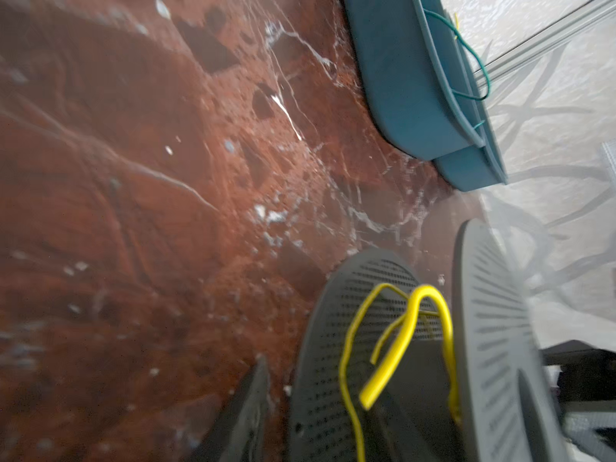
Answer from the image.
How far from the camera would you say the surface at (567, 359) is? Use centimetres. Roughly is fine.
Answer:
That's 21 centimetres.
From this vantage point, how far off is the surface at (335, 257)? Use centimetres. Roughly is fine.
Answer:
15 centimetres or so.
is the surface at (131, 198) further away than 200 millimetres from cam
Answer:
no
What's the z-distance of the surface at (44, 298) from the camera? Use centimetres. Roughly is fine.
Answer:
Roughly 7 centimetres from the viewpoint.
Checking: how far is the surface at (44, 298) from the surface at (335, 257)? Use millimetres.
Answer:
That's roughly 120 millimetres.
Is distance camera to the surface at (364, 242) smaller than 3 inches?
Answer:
no
